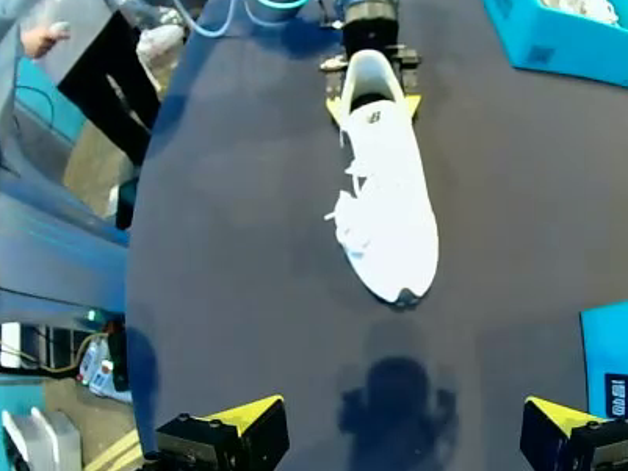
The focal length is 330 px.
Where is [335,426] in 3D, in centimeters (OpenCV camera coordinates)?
(1.5, 21.7, 33.5)

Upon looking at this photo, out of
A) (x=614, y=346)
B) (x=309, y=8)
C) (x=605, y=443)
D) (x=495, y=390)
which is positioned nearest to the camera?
(x=605, y=443)

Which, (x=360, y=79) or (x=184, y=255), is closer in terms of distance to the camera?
(x=360, y=79)

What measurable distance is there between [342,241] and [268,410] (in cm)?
25.3

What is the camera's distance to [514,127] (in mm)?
395

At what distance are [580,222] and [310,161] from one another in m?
0.375

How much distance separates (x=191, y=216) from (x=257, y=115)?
0.183 metres

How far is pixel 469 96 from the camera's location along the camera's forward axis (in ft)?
1.399

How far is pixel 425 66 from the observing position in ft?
1.513

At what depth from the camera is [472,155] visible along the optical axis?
0.395 meters

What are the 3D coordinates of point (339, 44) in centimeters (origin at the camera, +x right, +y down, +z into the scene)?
(2.1, -33.9, 51.7)

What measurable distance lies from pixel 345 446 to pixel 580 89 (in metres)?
0.660

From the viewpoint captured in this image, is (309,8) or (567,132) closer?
(567,132)

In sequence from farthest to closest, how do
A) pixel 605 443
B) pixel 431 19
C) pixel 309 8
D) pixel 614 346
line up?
pixel 309 8, pixel 431 19, pixel 614 346, pixel 605 443

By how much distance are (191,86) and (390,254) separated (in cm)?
52.0

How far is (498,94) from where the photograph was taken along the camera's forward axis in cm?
41.8

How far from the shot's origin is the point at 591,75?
38.4 centimetres

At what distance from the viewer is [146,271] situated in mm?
464

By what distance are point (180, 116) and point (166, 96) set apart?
0.096m

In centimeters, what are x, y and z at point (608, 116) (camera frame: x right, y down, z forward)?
(46.5, -23.1, 36.5)

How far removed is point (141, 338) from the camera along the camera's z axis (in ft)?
1.425

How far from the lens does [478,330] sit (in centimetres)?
32.8

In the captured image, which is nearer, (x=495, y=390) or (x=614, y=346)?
(x=614, y=346)
